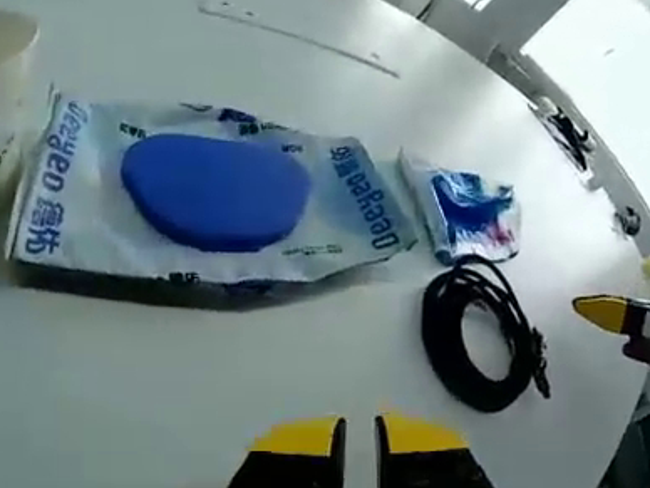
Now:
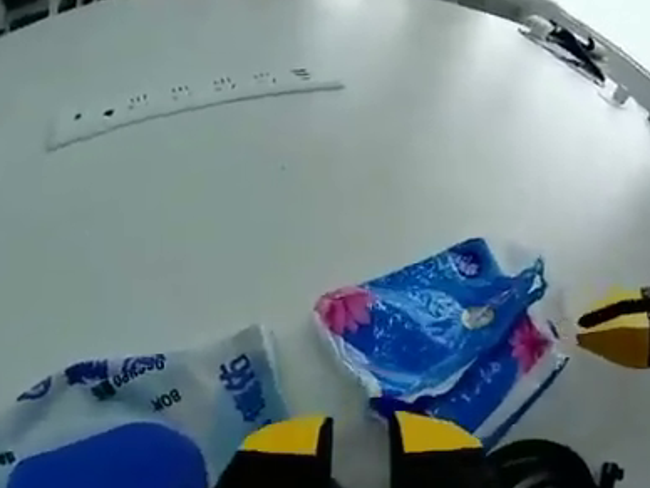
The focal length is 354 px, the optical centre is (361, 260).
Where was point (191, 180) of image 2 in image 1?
[308, 73]
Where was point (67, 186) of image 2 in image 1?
[219, 35]
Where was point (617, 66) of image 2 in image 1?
[603, 163]
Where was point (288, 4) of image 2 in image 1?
[360, 5]
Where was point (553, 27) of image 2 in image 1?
[558, 112]
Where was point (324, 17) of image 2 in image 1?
[385, 26]
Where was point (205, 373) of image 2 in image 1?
[322, 145]
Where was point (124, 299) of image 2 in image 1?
[263, 102]
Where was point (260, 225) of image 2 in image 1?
[348, 112]
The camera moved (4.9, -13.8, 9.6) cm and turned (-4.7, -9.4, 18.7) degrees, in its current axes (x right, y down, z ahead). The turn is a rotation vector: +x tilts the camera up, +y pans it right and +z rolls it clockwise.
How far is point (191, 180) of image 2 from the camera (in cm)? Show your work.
Same point in image 1: (308, 73)
Lens distortion: too large to triangulate
Estimated depth ≈ 21.1 cm
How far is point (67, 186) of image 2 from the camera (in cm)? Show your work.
Same point in image 1: (219, 35)
Lens distortion: too large to triangulate
Estimated depth ≈ 18.2 cm
